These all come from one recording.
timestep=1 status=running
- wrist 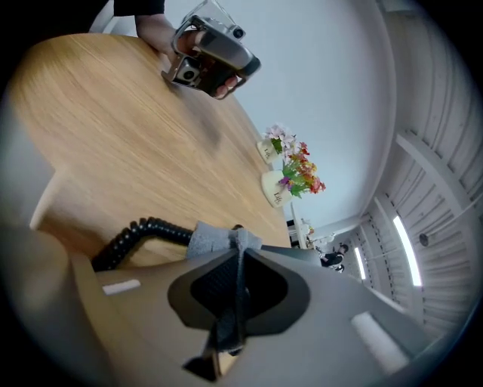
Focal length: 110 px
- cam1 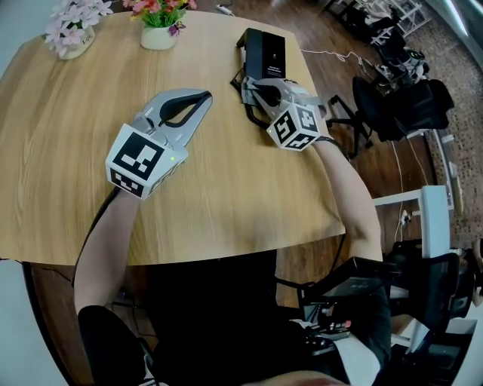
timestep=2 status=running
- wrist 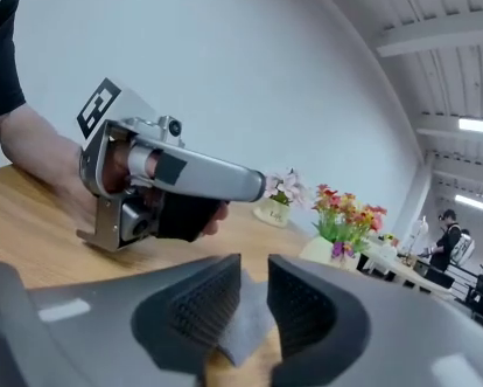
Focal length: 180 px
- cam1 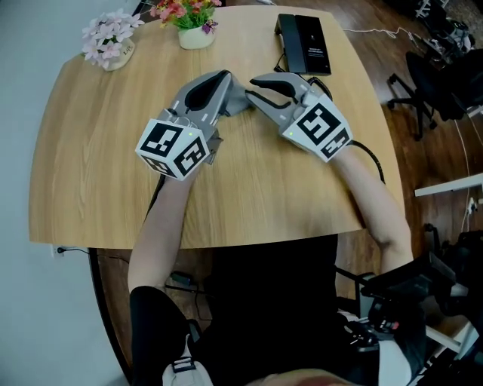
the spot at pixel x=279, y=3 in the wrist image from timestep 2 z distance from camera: 92.8 cm
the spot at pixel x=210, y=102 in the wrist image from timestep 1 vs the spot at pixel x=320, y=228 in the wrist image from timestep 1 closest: the spot at pixel x=210, y=102 in the wrist image from timestep 1
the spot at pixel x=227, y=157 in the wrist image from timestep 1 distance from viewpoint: 23.1 cm
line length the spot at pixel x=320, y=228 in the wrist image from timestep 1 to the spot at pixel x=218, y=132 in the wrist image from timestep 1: 397.1 cm
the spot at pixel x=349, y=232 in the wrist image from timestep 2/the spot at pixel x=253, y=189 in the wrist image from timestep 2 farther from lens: the spot at pixel x=349, y=232 in the wrist image from timestep 2
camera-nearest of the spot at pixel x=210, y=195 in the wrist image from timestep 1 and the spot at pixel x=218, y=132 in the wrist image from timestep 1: the spot at pixel x=210, y=195 in the wrist image from timestep 1
